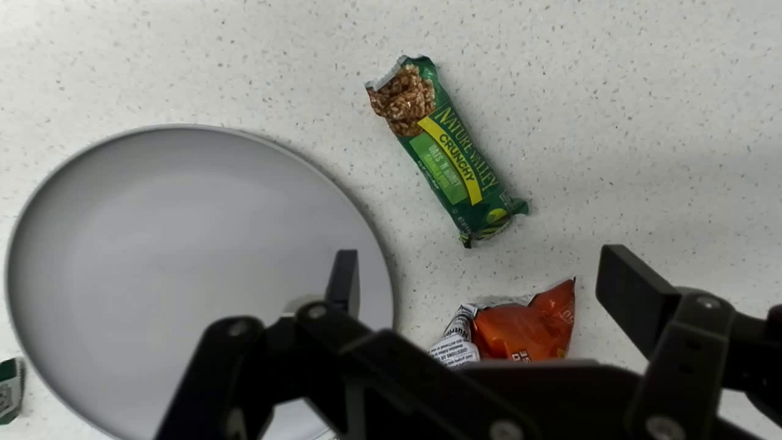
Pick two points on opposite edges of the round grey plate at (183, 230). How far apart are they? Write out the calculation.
Real size ≈ 25.0 cm
Edges: (20, 340), (339, 190)
Size in the image = √((339 - 20)² + (340 - 190)²) = 353 px
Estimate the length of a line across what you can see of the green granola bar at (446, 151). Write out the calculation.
Real size ≈ 13.1 cm
Edges: (392, 70), (499, 230)
Size in the image = √((499 - 392)² + (230 - 70)²) = 192 px
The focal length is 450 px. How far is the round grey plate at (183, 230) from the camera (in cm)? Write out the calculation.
Depth = focal length · real size / size in the image = 450 · 25.0 / 353 = 31.9 cm
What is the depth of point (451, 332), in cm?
29.5
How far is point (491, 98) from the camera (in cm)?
29.9
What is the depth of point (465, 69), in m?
0.292
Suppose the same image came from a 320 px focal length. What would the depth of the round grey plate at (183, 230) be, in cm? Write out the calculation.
Depth = focal length · real size / size in the image = 320 · 25.0 / 353 = 22.7 cm
